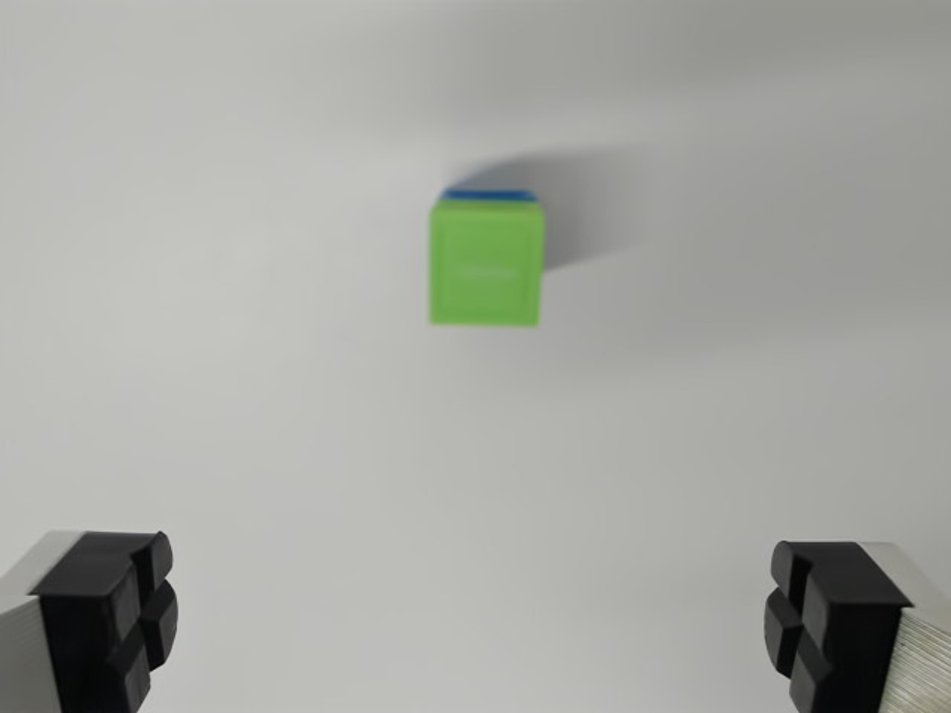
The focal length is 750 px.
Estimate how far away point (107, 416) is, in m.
0.494
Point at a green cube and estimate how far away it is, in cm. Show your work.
Position in the image: (486, 238)
Edges: (431, 258), (543, 258)
Apparent size = 543 - 431 = 112 px
True size ≈ 5.3 cm
Depth = focal length · true size / apparent size = 750 · 5.3 / 112 = 35.5 cm
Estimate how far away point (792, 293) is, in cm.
46.7
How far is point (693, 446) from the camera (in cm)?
49.7
